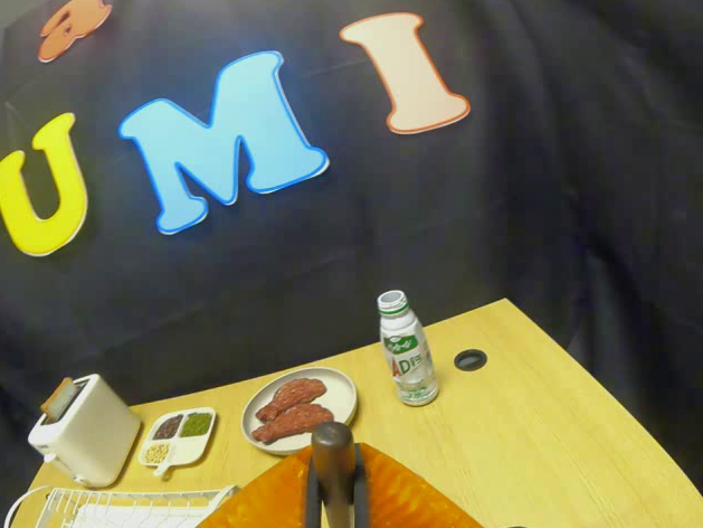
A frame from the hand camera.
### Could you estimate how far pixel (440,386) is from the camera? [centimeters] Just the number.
52.0

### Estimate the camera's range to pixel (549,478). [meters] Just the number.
0.290

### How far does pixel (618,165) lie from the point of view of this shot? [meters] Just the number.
0.532

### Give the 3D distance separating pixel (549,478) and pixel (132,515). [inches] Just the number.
23.4

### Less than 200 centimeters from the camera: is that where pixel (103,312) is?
Yes

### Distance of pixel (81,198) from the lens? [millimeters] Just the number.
576

